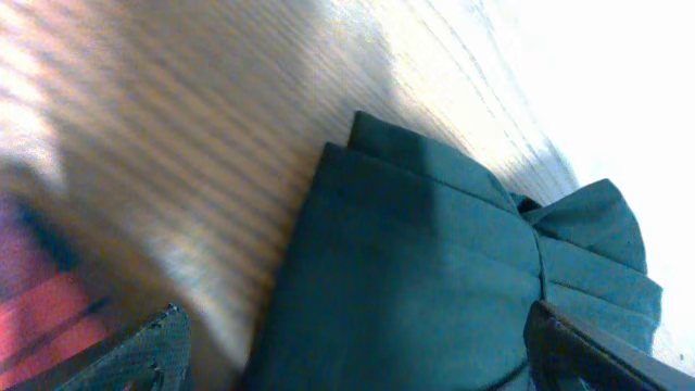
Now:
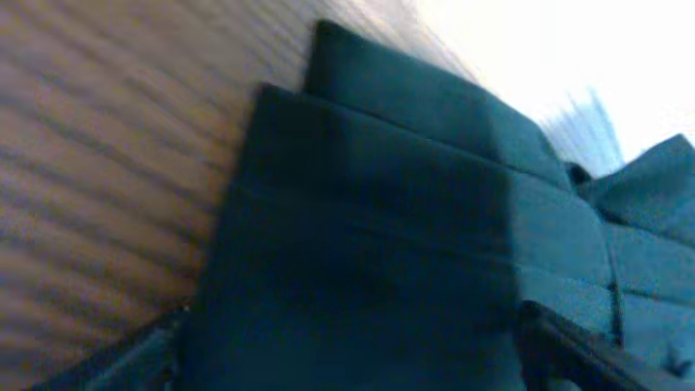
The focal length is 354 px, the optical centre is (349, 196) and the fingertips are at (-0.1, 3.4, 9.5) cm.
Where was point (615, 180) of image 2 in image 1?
[553, 210]
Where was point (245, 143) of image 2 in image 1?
[313, 174]
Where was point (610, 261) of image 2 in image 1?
[540, 259]
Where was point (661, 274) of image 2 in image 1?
[582, 273]
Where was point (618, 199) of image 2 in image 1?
[554, 221]
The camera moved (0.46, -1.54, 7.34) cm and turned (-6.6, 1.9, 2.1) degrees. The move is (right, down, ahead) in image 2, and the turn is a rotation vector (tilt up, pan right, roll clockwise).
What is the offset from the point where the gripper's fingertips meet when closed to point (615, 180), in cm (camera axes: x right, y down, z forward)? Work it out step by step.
In image 1: (553, 210)
Lens distortion: small
Corrected for the turn = (553, 210) rotated by (6.6, -1.9, -2.1) degrees = (538, 162)
Disparity in x = 538 - 615 = -77 px
Pixels from centre = 538 - 349 = 189 px
Depth = (focal length · move right - pixels from centre · move ahead) / disparity = (354 · 0.46 - 189 · 7.34) / (-77) = (162.84 - 1387.26) / (-77) = -1224.42 / (-77) = 15.9 cm
Right of the camera ≈ 12.1 cm
Down from the camera ≈ -0.7 cm
Offset = (right, down, depth) - fingertips = (12.1, -0.7, 15.9) - (-0.1, 3.4, 9.5) = (12.2, -4.1, 6.4) cm
Is that point where the fingertips would close? no
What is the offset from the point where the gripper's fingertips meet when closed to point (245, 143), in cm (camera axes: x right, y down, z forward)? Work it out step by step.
In image 1: (313, 174)
Lens distortion: small
Corrected for the turn = (313, 174) rotated by (6.6, -1.9, -2.1) degrees = (299, 134)
Disparity in x = 299 - 245 = 54 px
Pixels from centre = 299 - 349 = -50 px
Depth = (focal length · move right - pixels from centre · move ahead) / disparity = (354 · 0.46 - (-50) · 7.34) / 54 = (162.84 - (-367)) / 54 = 529.84 / 54 = 9.8 cm
Right of the camera = (x - centre x) · depth / focal length = (245 - 349) · 9.8 / 354 = -2.9 cm
Down from the camera = (y - centre y) · depth / focal length = (143 - 196) · 9.8 / 354 = -1.5 cm
Offset = (right, down, depth) - fingertips = (-2.9, -1.5, 9.8) - (-0.1, 3.4, 9.5) = (-2.8, -4.9, 0.3) cm
Is that point where the fingertips would close? no
